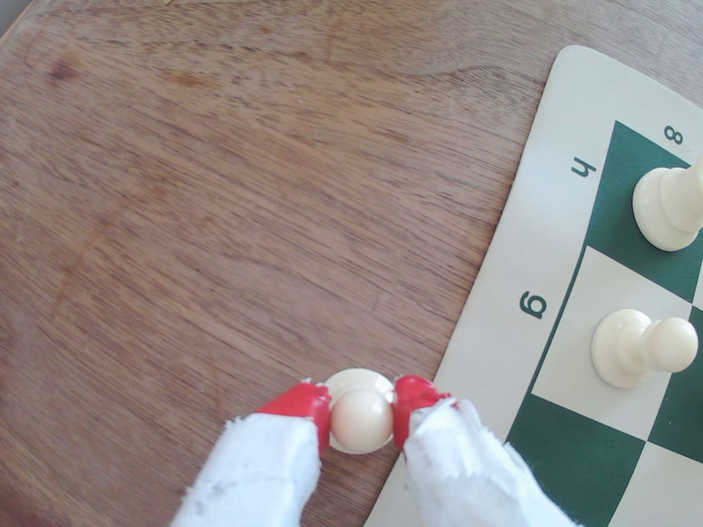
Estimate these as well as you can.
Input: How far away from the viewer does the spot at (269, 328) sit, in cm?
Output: About 13.1 centimetres from the camera.
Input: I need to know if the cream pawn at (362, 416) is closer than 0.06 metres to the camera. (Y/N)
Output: N.
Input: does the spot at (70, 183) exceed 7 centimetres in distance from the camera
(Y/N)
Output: Y.
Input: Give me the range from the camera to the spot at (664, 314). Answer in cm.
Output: 13.1 centimetres from the camera.
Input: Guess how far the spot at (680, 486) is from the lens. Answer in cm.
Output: I'd estimate 12.4 centimetres.
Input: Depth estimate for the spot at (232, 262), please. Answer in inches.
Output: Maybe 5.2 inches.
